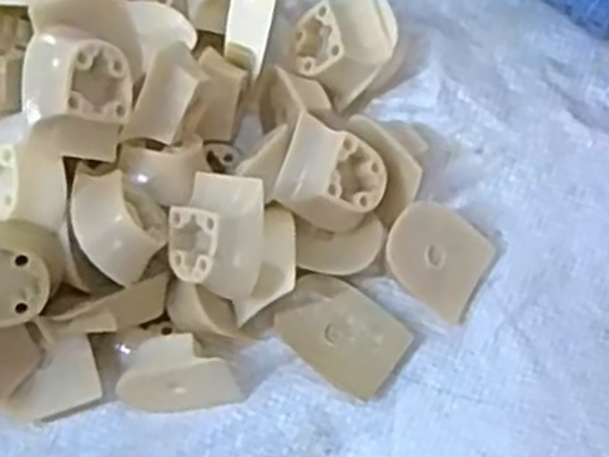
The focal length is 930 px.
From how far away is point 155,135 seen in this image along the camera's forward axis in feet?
1.269

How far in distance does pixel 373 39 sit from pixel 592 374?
17.9cm

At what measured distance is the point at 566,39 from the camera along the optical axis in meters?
0.477

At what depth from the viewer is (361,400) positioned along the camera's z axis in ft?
1.330

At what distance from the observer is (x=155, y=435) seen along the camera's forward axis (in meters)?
0.406

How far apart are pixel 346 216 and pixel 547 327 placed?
0.103 meters

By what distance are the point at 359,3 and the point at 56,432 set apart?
0.782ft

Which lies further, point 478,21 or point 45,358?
point 478,21

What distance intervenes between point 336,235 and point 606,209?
128 millimetres

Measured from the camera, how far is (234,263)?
36.1 centimetres

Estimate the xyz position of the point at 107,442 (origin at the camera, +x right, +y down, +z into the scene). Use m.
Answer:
(-0.088, 0.096, 0.404)

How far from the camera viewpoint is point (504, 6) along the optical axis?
1.583ft

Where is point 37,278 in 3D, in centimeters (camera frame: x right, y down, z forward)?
(-10.2, 2.0, 35.4)

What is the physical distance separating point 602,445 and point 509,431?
0.129 ft

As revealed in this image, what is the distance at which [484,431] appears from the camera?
0.402m

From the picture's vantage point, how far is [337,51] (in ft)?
1.428

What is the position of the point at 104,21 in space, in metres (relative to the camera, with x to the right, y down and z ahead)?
(-0.080, -0.081, 0.383)

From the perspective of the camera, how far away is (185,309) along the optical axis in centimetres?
39.0

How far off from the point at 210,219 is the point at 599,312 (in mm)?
184
